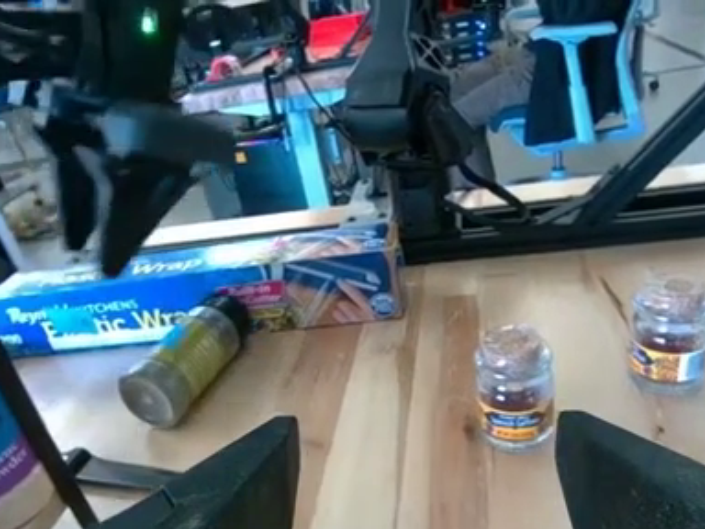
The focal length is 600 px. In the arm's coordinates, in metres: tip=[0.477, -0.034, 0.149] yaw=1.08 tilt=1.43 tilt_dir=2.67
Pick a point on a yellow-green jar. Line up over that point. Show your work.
Yellow-green jar: at (184, 364)
Spot straight below the gripper: below the picture
Error right in the picture ≈ -0.153 m
Error up in the picture ≈ 0.248 m
Picture right, in the arm's axes = (cos(yaw), sin(yaw)) = (cos(1.08), sin(1.08)) = (0.471, 0.882)
Picture up, in the arm's axes = (-sin(yaw), cos(yaw)) = (-0.882, 0.471)
Move = error right · picture right + error up · picture up = -0.153 · (0.471, 0.882) + 0.248 · (-0.882, 0.471) = (-0.291, -0.018) m
New position = tip + move = (0.477, -0.034) + (-0.291, -0.018) = (0.186, -0.052) m
Distance to move = √((-0.291)² + (-0.018)²) = 0.292 m
Lined up before moving (within 0.02 m)? 0.292 ≥ 0.02, so no
